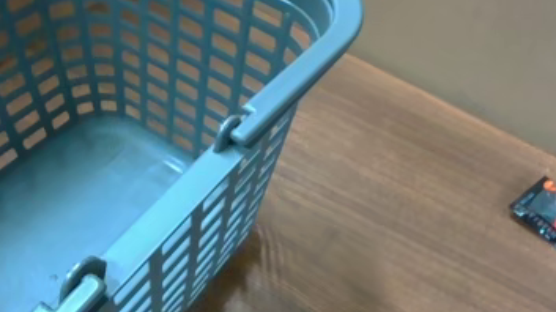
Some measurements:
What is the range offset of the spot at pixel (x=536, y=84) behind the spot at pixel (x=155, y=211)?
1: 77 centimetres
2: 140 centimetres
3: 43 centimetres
3

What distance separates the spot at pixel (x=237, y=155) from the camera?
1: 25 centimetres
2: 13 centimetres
1

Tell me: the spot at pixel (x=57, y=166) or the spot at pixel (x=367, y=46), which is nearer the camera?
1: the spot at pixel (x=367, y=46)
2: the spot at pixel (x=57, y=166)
2

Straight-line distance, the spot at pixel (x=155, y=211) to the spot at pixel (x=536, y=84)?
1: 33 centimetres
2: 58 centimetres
2

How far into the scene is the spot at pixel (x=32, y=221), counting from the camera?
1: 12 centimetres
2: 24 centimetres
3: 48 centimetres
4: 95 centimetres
3

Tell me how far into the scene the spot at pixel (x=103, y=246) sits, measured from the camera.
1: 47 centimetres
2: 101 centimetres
1

